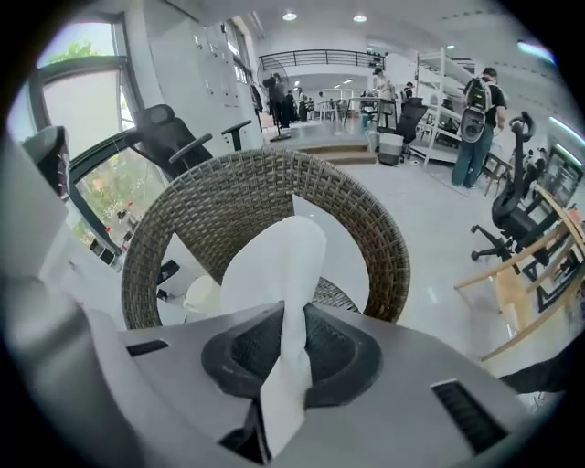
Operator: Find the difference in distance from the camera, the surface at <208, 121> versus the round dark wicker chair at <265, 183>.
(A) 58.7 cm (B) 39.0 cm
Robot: A
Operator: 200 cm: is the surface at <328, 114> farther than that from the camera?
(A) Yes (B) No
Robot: A
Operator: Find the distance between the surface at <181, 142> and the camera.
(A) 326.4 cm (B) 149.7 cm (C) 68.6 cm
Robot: C
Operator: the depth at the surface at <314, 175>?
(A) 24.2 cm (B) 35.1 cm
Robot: A
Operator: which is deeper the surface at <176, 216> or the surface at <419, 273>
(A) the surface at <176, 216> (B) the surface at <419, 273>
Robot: B
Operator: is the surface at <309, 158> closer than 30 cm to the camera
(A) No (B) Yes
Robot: B
